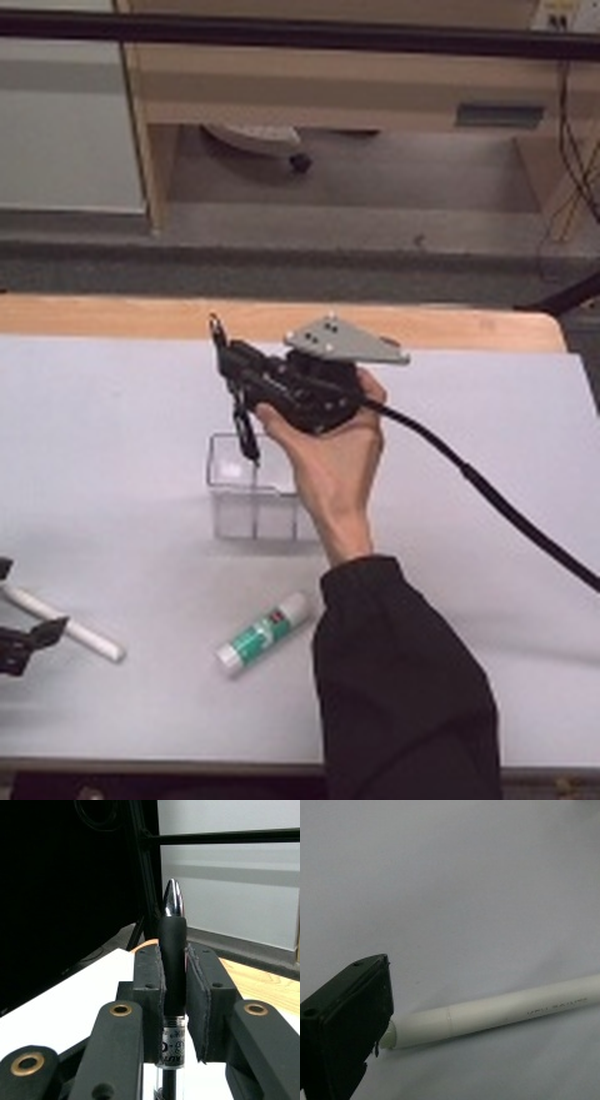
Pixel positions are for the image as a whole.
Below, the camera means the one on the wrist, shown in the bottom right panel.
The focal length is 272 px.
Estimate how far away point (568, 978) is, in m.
0.135
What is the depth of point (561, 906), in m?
0.157
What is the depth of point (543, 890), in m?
0.162
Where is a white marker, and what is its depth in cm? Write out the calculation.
Location: (518, 1009)
Edge pixels: (504, 994), (511, 1023)
Span in pixels = √((511 − 504)² + (1023 − 994)²) = 30 px
Physical span ≈ 1.3 cm
Depth = focal length × physical span / span in pixels = 272 × 1.3 / 30 = 11.8 cm
